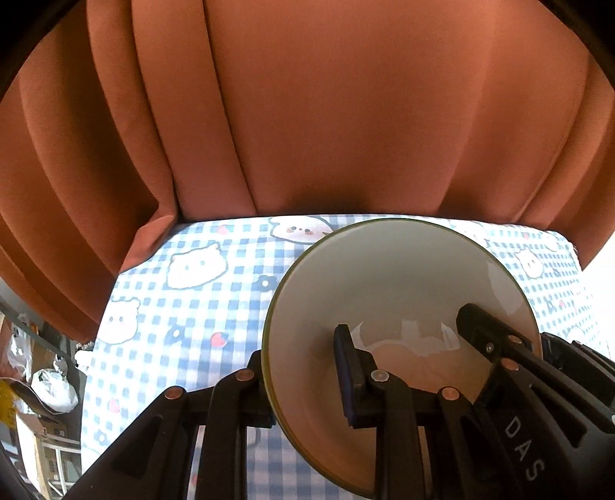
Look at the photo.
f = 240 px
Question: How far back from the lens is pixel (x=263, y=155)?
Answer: 30.6cm

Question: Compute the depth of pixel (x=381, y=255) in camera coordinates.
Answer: 11.8cm

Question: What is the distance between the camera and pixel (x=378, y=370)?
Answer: 7.8cm

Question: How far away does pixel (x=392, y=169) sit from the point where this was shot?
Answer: 33.4cm

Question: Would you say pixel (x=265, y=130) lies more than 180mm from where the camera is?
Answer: yep

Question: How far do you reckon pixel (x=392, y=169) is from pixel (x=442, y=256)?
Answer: 27.3cm

